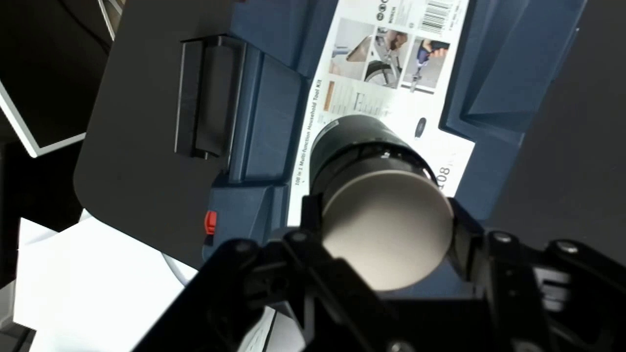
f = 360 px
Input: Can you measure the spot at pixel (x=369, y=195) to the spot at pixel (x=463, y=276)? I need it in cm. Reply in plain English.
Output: approx 5 centimeters
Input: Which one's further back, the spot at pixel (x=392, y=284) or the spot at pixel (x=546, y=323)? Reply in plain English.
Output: The spot at pixel (x=392, y=284), it's more distant.
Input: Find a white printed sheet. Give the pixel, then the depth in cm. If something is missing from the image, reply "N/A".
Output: (x=391, y=63), 30 centimeters
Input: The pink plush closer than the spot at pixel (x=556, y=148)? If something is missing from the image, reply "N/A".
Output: N/A
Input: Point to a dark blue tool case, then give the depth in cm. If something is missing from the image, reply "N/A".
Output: (x=274, y=117), 34 centimeters
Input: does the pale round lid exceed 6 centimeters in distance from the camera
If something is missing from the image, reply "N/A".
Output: Yes
